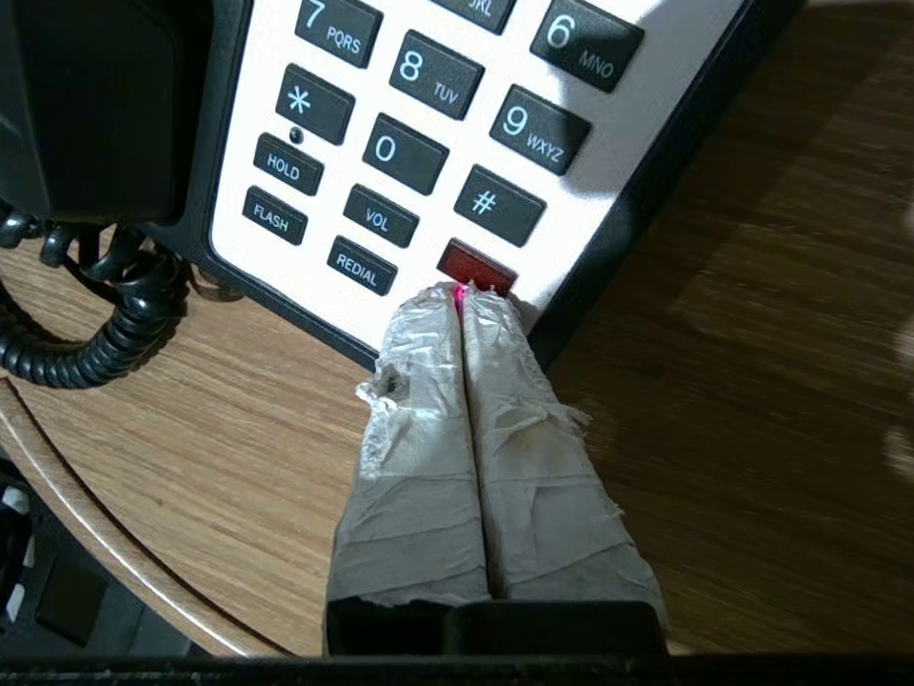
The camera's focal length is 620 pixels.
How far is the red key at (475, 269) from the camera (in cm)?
12.2
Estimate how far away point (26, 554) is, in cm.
49.3
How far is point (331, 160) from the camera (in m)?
0.12
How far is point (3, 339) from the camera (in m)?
0.21
